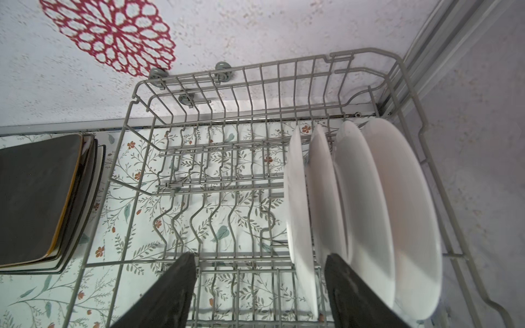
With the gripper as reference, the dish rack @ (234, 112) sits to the left.
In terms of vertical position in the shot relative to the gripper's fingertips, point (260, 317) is further down.
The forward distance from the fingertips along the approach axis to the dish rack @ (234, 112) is 0.323 m.
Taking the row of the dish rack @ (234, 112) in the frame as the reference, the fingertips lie below it.
